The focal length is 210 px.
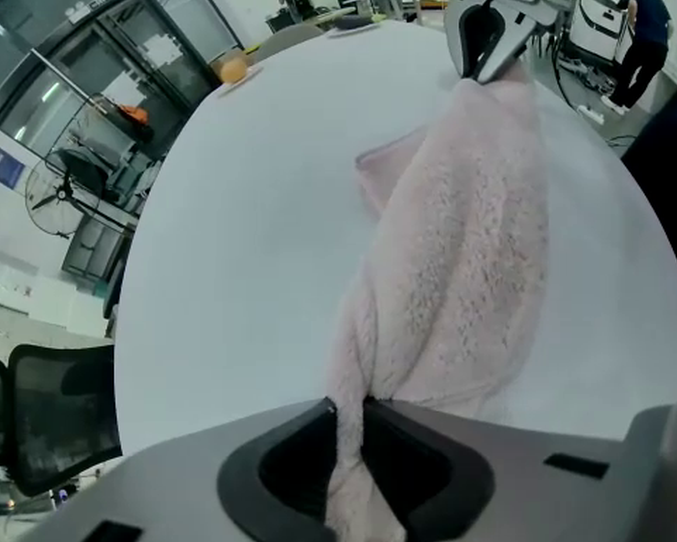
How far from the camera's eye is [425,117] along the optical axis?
0.171m

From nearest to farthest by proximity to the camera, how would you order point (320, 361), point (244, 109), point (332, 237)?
point (320, 361) → point (332, 237) → point (244, 109)

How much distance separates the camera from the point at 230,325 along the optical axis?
0.506ft

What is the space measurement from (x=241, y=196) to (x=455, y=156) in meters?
0.198

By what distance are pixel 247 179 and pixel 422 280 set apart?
0.689 feet

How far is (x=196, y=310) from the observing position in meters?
0.174

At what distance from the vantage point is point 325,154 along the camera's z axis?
0.189m

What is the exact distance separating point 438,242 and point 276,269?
4.47 inches

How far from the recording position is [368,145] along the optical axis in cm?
17.6

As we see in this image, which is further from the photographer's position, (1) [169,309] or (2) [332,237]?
(1) [169,309]

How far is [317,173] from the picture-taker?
0.594 feet

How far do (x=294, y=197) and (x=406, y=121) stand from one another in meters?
0.127

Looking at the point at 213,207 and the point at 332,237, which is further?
the point at 213,207

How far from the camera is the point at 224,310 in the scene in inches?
6.37

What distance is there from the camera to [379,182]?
0.150m

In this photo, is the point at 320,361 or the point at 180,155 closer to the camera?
the point at 320,361

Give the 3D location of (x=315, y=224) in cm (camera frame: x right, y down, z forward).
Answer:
(-1.7, -3.5, 16.0)

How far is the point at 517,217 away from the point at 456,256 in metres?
0.055

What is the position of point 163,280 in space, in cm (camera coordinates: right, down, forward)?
(-20.7, 0.7, 21.2)

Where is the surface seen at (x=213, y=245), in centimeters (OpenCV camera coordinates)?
(-12.5, -2.7, 19.6)

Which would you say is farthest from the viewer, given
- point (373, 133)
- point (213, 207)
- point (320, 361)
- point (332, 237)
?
point (213, 207)

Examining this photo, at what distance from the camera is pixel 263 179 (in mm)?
205

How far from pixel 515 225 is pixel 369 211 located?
10.0cm
